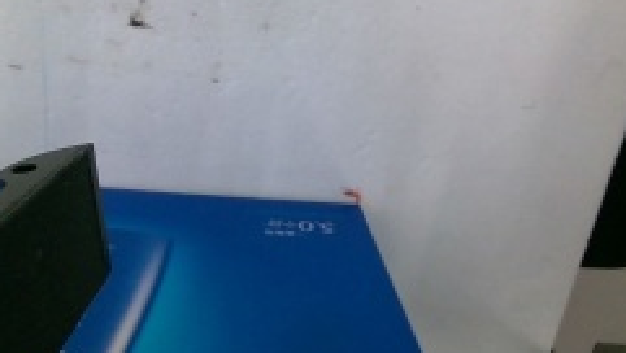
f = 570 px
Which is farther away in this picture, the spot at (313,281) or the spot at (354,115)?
the spot at (354,115)

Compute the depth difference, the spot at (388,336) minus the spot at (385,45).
-6.9 centimeters

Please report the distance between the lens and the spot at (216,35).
25.4 centimeters

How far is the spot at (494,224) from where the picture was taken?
31.3 centimeters

